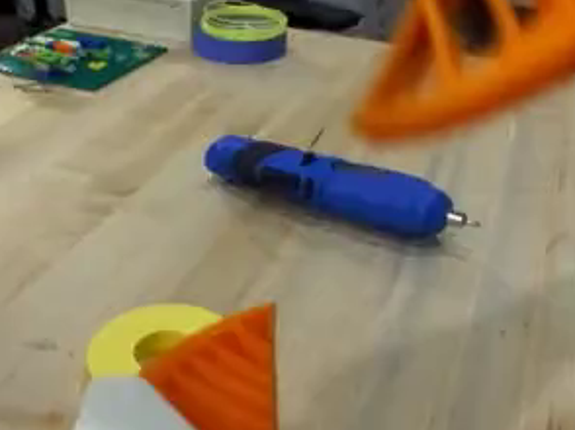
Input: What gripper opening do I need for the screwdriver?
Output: 4.2cm wide.
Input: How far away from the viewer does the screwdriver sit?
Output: 52.6cm from the camera.
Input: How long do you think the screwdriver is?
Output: I make the screwdriver about 22.7cm.
